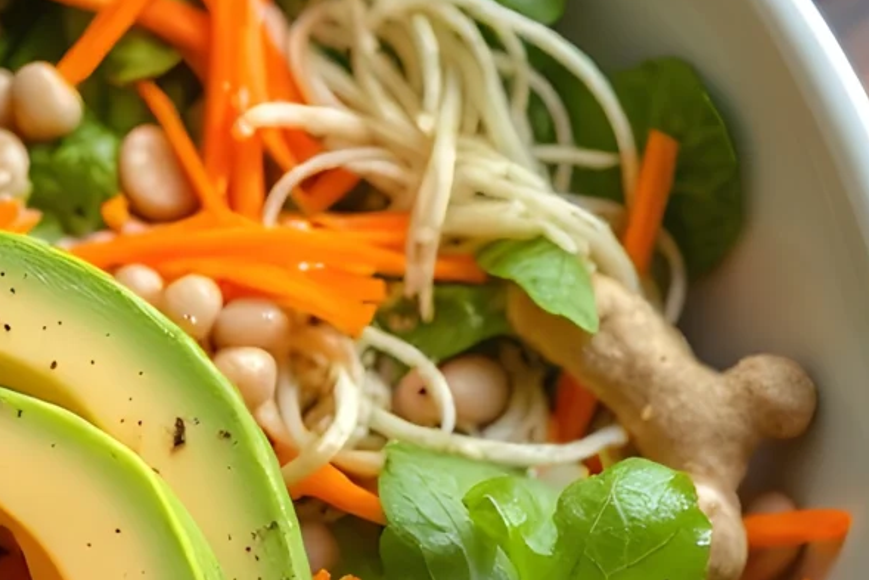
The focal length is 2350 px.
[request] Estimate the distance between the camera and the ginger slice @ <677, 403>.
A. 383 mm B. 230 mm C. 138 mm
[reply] A. 383 mm
